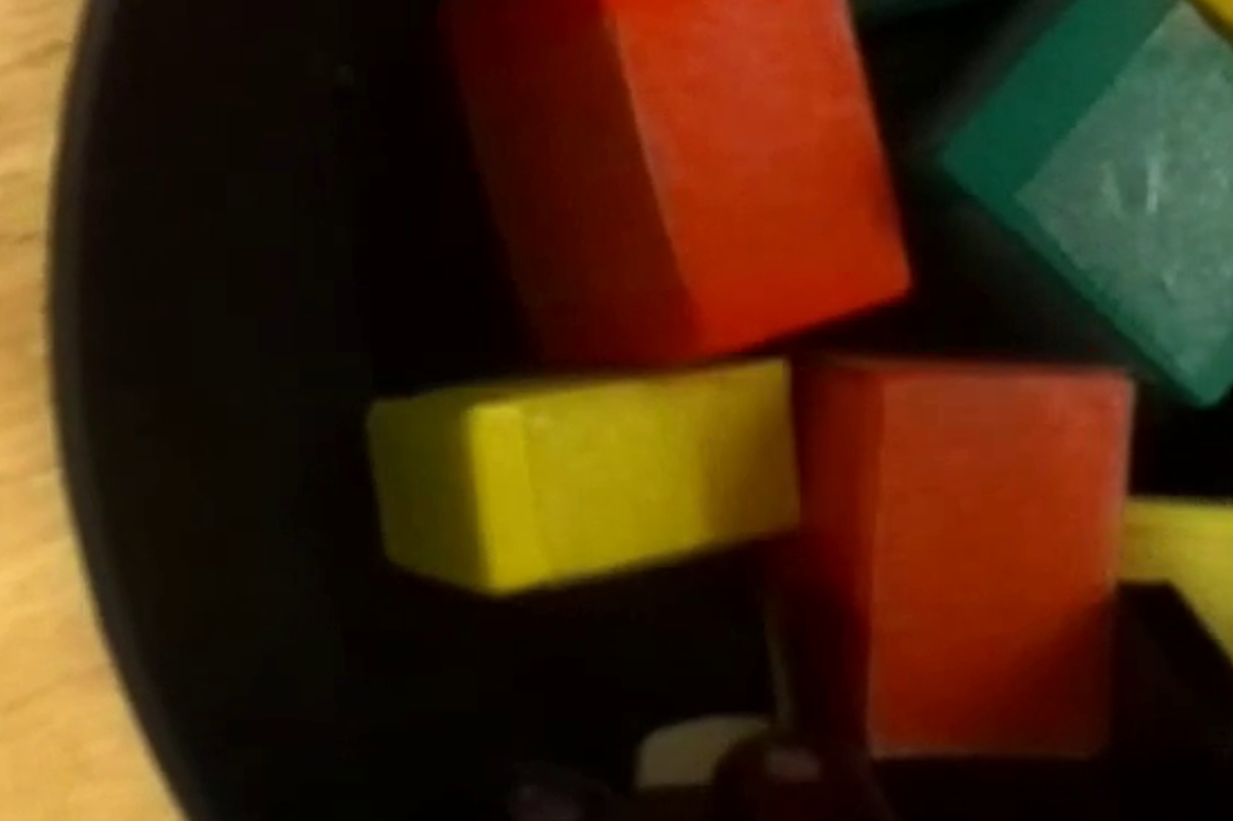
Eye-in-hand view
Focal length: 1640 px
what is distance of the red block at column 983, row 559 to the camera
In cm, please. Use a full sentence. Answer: The estimated depth of the red block at column 983, row 559 from the camera is 15.5 centimetres.
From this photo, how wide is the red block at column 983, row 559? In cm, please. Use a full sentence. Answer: To grasp the red block at column 983, row 559, the gripper must open about 3.1 centimetres.
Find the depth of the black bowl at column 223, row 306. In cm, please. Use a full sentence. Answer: The range from the camera to the black bowl at column 223, row 306 is 15.0 centimetres.
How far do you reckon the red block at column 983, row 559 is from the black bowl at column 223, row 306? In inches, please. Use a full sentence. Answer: distance from the red block at column 983, row 559 to the black bowl at column 223, row 306 is roughly 2.9 inches
